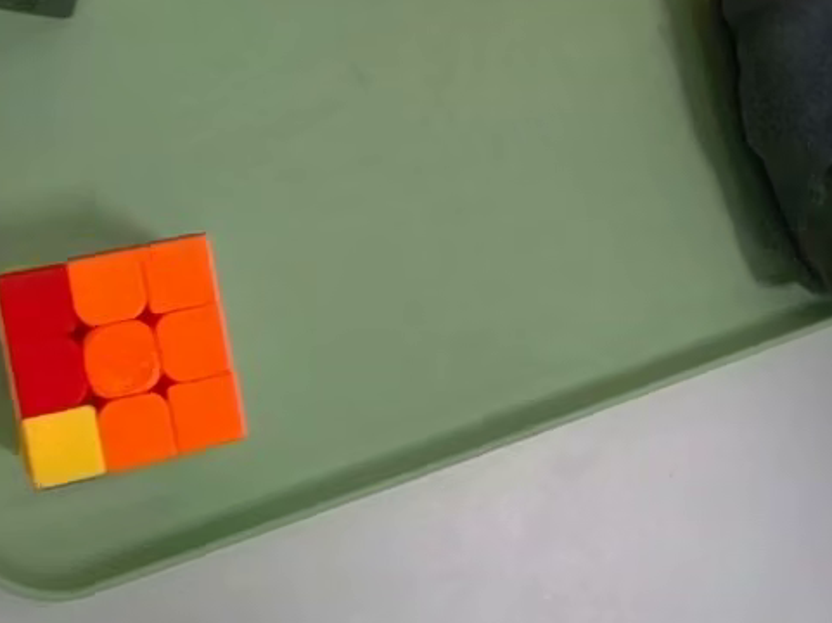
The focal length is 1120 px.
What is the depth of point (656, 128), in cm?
38.7
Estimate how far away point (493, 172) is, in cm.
37.1
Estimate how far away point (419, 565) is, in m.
0.356
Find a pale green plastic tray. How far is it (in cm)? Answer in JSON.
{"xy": [374, 75], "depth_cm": 36.4}
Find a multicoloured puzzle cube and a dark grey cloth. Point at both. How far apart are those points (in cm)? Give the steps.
Multicoloured puzzle cube: pixel (113, 317), depth ~ 28.3 cm
Dark grey cloth: pixel (805, 6), depth ~ 35.5 cm
Difference across the image ~ 22.8 cm
Depth difference = 35.5 - 28.3 = 7.2 cm
Distance = sqrt(difference across the image**2 + depth difference**2) = sqrt(22.8**2 + 7.2**2) = 23.9 cm
